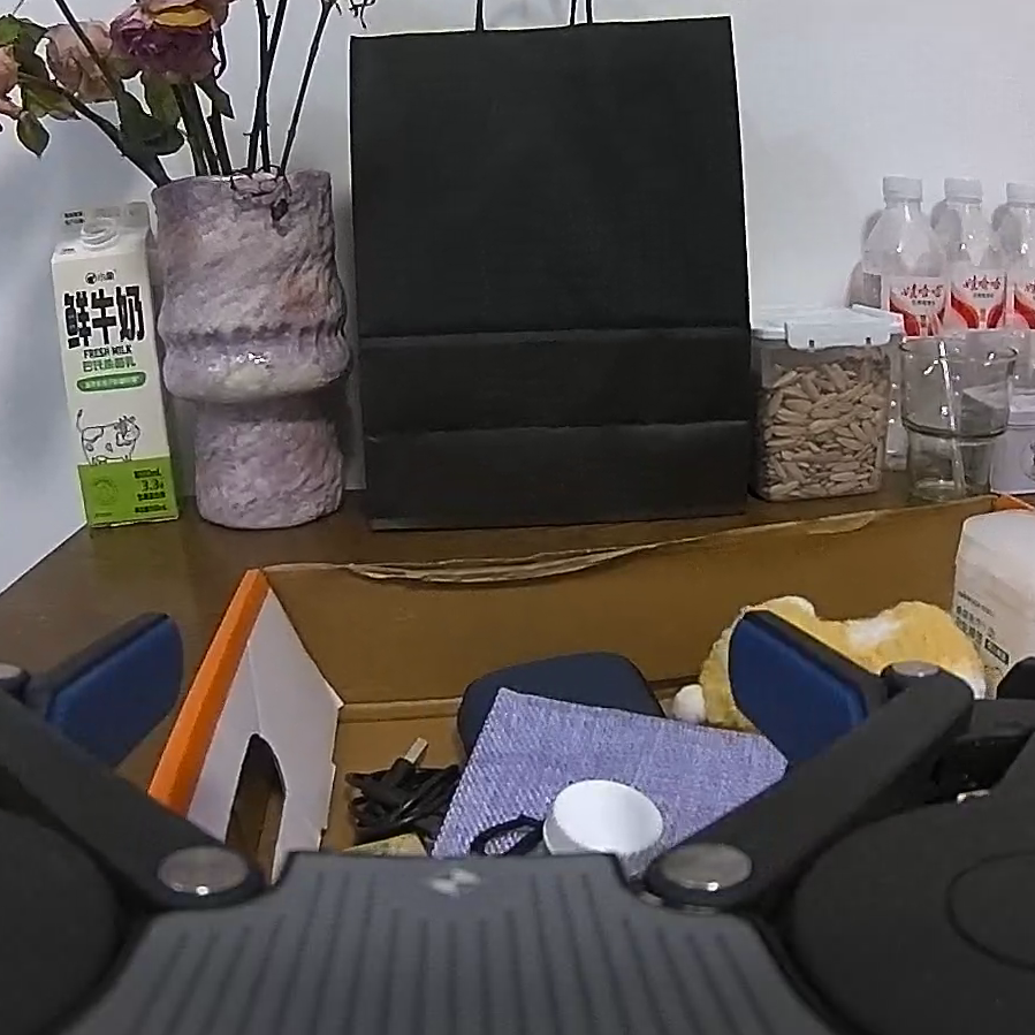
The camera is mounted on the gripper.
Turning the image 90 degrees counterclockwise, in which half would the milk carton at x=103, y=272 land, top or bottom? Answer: bottom
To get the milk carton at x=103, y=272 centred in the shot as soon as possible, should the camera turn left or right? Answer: left
